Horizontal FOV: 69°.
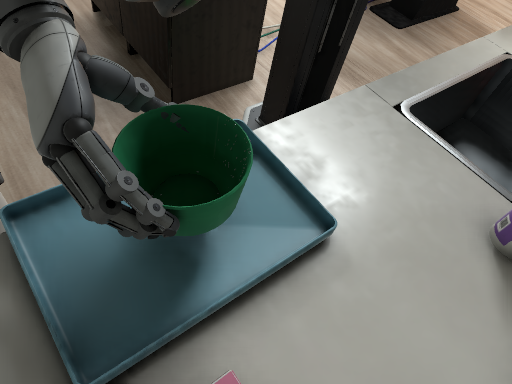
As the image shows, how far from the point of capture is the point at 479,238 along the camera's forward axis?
44.9cm

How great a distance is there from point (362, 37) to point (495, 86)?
73.15 inches

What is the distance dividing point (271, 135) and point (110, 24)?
1.980 metres

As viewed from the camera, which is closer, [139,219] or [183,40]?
[139,219]

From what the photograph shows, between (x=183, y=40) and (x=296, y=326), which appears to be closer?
(x=296, y=326)

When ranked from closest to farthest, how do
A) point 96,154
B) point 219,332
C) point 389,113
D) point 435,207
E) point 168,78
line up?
point 96,154 → point 219,332 → point 435,207 → point 389,113 → point 168,78

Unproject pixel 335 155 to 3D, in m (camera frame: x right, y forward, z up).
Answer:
(0.105, 0.495, 0.048)

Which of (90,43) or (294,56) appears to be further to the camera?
(90,43)

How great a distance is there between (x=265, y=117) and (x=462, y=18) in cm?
243.4

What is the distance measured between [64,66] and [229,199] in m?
0.154

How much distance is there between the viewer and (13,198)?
4.387 feet

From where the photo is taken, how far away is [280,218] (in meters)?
0.415

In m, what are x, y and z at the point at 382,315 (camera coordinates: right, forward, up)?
(0.124, 0.369, -0.121)

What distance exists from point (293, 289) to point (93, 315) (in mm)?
183

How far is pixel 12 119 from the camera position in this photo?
155.6cm

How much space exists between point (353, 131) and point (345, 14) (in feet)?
2.326

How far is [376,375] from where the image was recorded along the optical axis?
33.3 cm

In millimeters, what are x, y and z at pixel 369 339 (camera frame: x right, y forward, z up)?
(106, 352, -138)

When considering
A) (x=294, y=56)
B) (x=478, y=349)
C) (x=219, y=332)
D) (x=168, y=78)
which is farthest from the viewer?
(x=168, y=78)

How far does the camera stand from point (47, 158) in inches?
11.11

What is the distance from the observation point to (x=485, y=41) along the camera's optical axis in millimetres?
773

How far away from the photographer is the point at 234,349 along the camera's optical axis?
0.327 m

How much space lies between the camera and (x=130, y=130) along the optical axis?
326 mm
